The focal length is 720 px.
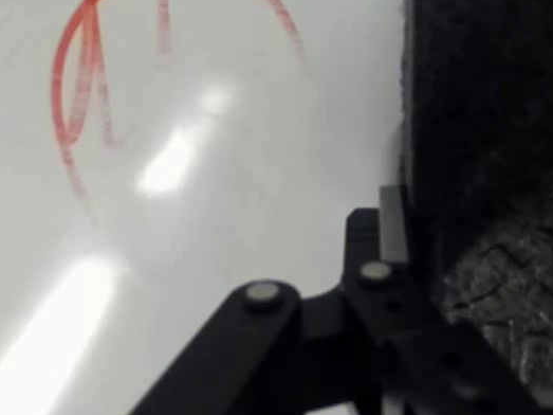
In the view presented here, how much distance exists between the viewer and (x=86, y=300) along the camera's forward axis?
198 millimetres

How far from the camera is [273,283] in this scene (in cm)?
12.5

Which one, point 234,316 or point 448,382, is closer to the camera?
point 448,382

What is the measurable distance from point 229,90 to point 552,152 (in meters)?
0.078

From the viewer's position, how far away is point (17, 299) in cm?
19.7

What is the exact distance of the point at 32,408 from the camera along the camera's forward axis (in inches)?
8.09

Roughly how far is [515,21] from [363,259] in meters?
0.052

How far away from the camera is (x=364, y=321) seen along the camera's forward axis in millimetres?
115

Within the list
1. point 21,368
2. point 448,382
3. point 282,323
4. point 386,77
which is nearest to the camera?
point 448,382

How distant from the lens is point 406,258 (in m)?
0.131

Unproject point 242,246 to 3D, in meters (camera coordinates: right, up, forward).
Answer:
(-0.008, -0.010, 0.192)

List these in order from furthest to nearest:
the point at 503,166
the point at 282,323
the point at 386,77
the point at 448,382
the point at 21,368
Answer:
the point at 21,368
the point at 386,77
the point at 503,166
the point at 282,323
the point at 448,382

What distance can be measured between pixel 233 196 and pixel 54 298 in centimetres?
5.3

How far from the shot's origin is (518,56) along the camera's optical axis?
0.128 meters

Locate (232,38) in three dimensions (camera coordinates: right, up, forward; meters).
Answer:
(-0.010, 0.039, 0.168)

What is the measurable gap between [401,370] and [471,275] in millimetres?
51

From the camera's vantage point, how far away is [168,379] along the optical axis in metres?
0.105

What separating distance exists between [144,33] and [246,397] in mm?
97

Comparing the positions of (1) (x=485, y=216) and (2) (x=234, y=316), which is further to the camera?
(1) (x=485, y=216)

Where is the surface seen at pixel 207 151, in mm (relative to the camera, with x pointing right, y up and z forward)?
(-16, 14, 182)

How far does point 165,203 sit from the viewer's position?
189 millimetres

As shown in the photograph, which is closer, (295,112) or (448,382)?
(448,382)

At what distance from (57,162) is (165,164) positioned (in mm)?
25
